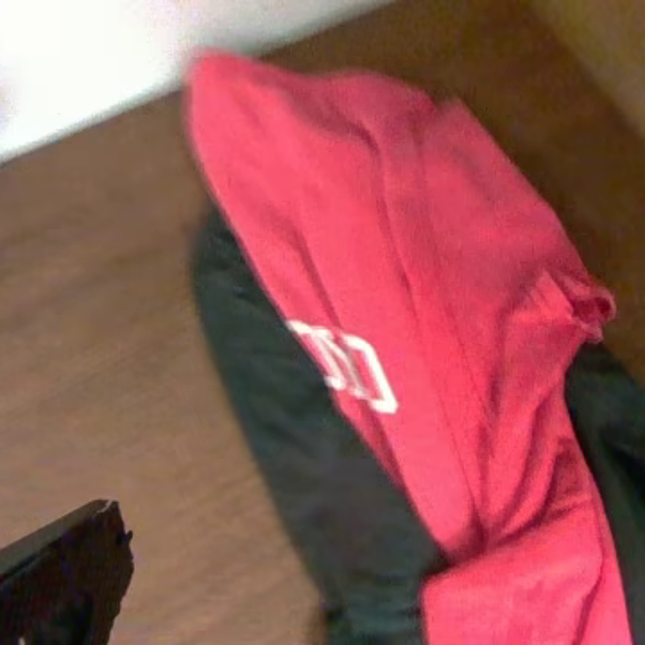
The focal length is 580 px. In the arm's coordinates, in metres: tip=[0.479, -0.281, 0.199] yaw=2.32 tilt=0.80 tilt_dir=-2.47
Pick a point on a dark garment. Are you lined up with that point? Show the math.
Dark garment: pixel (371, 554)
Spot straight below the gripper: (369, 539)
Error right in the picture ≈ 0.001 m
Error up in the picture ≈ -0.006 m
Picture right, in the arm's axes = (cos(yaw), sin(yaw)) = (cos(2.32), sin(2.32)) = (-0.681, 0.732)
Picture up, in the arm's axes = (-sin(yaw), cos(yaw)) = (-0.732, -0.681)
Move = error right × picture right + error up × picture up = 0.001 × (-0.681, 0.732) + (-0.006) × (-0.732, -0.681) = (0.004, 0.005) m
New position = tip + move = (0.479, -0.281) + (0.004, 0.005) = (0.483, -0.276) m
Length of the move = √(0.004² + 0.005²) = 0.006 m
Lined up (within 0.02 m)? 0.006 < 0.02, so yes
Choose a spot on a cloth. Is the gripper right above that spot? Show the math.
Cloth: pixel (438, 298)
Spot straight below the gripper: (369, 539)
Error right in the picture ≈ 0.033 m
Error up in the picture ≈ 0.117 m
Picture right, in the arm's axes = (cos(yaw), sin(yaw)) = (cos(2.32), sin(2.32)) = (-0.681, 0.732)
Picture up, in the arm's axes = (-sin(yaw), cos(yaw)) = (-0.732, -0.681)
Move = error right × picture right + error up × picture up = 0.033 × (-0.681, 0.732) + 0.117 × (-0.732, -0.681) = (-0.108, -0.056) m
New position = tip + move = (0.479, -0.281) + (-0.108, -0.056) = (0.371, -0.337) m
Length of the move = √((-0.108)² + (-0.056)²) = 0.122 m
Lined up (within 0.02 m)? 0.122 ≥ 0.02, so no
